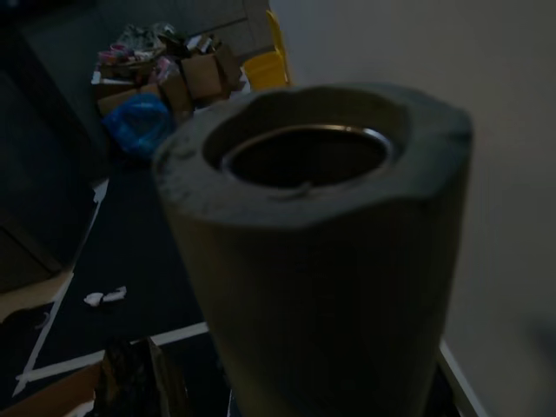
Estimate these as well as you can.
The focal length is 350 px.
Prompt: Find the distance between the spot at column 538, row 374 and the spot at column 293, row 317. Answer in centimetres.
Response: Around 50.5 centimetres.

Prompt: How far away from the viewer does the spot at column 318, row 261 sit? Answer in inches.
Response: The camera is 2.5 inches from the spot at column 318, row 261.

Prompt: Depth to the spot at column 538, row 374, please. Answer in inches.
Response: Estimated at 16.8 inches.

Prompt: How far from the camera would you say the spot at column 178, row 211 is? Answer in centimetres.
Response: I'd estimate 6.6 centimetres.

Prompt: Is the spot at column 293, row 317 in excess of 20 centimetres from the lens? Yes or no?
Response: no

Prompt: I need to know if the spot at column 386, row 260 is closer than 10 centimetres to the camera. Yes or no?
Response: yes

